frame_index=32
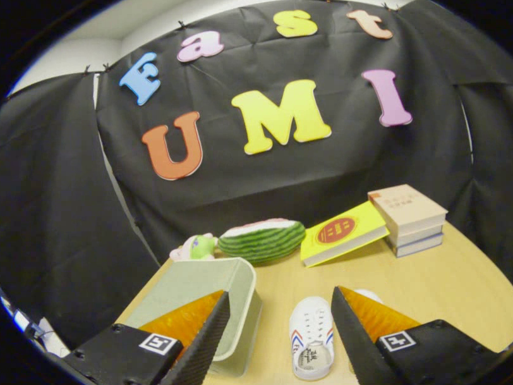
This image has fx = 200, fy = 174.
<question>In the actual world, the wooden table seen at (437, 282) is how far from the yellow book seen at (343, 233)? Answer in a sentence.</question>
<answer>Measured in 3D, the distance from the wooden table seen at (437, 282) to the yellow book seen at (343, 233) is 33.5 cm.</answer>
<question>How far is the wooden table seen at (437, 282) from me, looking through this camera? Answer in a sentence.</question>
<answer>The wooden table seen at (437, 282) is at a depth of 29.1 cm.</answer>
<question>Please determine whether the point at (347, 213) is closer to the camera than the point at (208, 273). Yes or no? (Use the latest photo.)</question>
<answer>no</answer>
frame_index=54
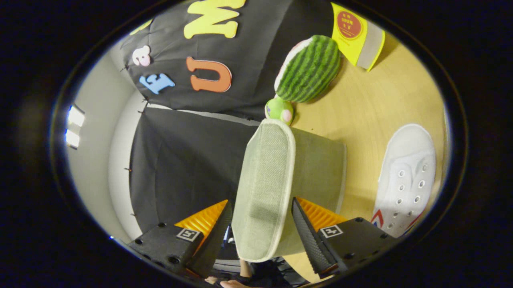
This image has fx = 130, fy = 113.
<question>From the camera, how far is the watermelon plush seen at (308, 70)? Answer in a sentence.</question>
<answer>In this image, the depth of the watermelon plush seen at (308, 70) is roughly 24.7 cm.</answer>
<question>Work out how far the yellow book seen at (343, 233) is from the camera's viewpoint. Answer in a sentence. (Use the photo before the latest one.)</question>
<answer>The camera sees the yellow book seen at (343, 233) at a depth of 55.7 cm.</answer>
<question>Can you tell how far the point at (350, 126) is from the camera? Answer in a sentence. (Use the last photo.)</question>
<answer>The z-distance from the camera to the point at (350, 126) is 21.9 cm.</answer>
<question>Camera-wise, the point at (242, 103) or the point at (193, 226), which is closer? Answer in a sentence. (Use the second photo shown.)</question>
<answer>Of the point at (242, 103) and the point at (193, 226), the one in front from the camera's view is the point at (193, 226).</answer>
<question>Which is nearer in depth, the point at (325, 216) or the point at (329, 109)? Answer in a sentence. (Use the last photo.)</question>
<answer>When the point at (325, 216) and the point at (329, 109) are compared by distance to the camera, the closer is the point at (325, 216).</answer>
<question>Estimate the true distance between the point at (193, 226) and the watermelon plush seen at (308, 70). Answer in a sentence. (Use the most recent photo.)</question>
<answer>Going straight from the point at (193, 226) to the watermelon plush seen at (308, 70) covers 37.8 cm.</answer>
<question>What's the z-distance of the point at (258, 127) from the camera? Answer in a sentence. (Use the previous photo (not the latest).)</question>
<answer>The range from the camera to the point at (258, 127) is 80.5 cm.</answer>
